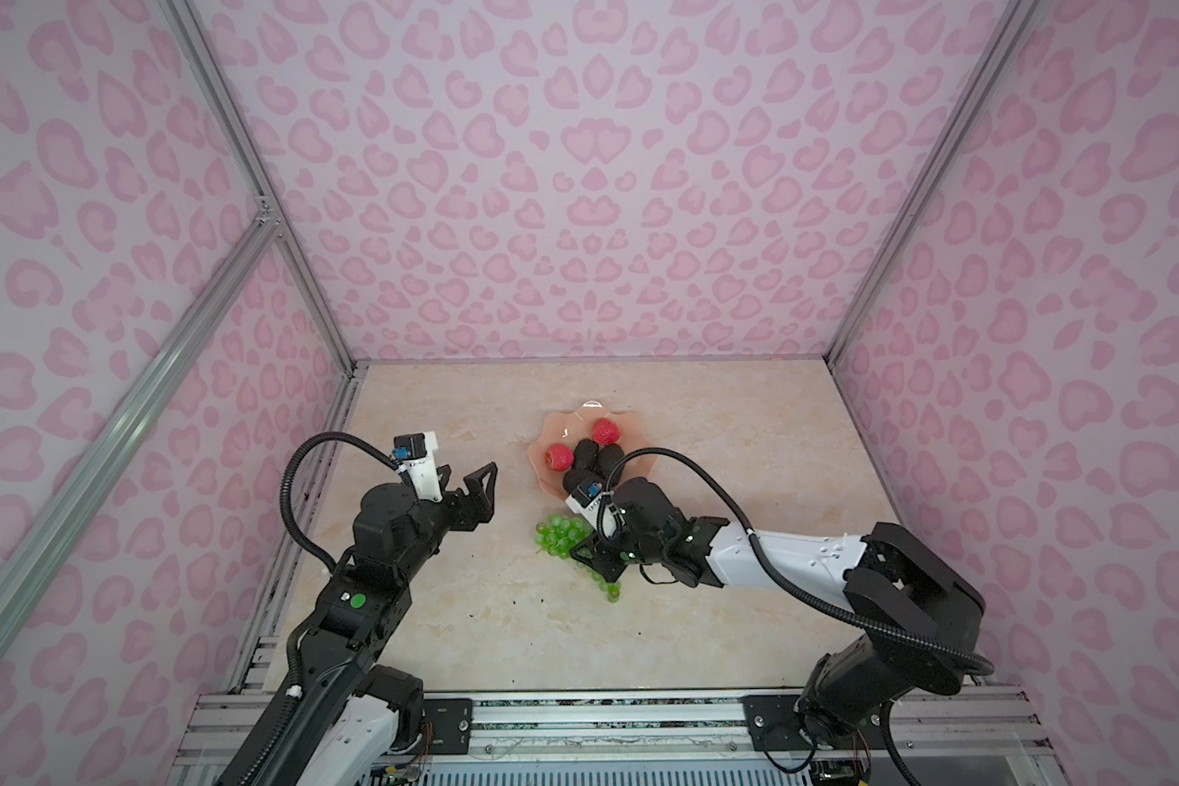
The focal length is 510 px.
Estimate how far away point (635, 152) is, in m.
0.902
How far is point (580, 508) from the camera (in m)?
0.777
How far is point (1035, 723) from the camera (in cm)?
75.1
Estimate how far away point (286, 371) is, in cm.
103.0
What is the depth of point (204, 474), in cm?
80.3
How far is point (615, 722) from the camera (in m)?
0.764
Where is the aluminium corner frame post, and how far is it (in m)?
(180, 11), 0.713 m
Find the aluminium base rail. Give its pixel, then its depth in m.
(445, 738), 0.734 m
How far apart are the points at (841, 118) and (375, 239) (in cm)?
87.4
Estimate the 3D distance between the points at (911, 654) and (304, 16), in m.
1.088
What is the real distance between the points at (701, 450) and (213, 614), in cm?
92.0
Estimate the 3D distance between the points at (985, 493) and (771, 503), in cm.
33.2
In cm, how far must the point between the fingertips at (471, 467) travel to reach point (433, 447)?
10.5
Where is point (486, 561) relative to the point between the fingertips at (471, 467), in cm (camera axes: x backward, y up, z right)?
-16.6, -19.0, -0.3
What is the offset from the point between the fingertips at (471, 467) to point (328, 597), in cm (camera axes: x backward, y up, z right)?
21.6, -11.1, -11.1
